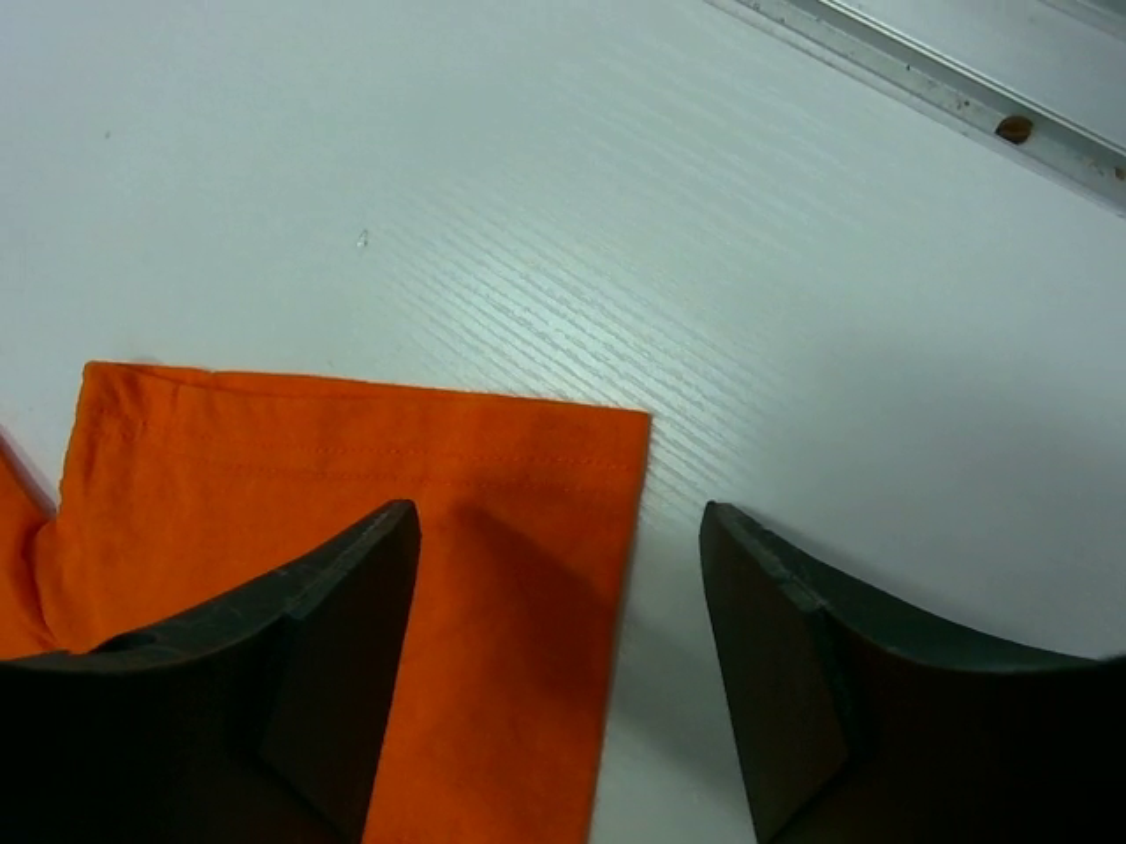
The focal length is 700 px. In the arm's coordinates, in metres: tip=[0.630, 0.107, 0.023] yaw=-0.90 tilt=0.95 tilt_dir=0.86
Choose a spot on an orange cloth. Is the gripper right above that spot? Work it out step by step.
Orange cloth: pixel (204, 479)
Going straight down, the gripper lands at: (570, 513)
Gap right in the image ≈ -0.102 m
Gap up in the image ≈ 0.008 m
Image right, in the arm's axes = (cos(yaw), sin(yaw)) = (cos(-0.90), sin(-0.90)) = (0.622, -0.783)
Image up, in the arm's axes = (-sin(yaw), cos(yaw)) = (0.783, 0.622)
Move = gap right · image right + gap up · image up = -0.102 · (0.622, -0.783) + 0.008 · (0.783, 0.622) = (-0.057, 0.085) m
New position = tip + move = (0.630, 0.107) + (-0.057, 0.085) = (0.573, 0.192) m
Distance to move = √((-0.057)² + 0.085²) = 0.102 m
Lined up (within 0.02 m)? 0.102 ≥ 0.02, so no
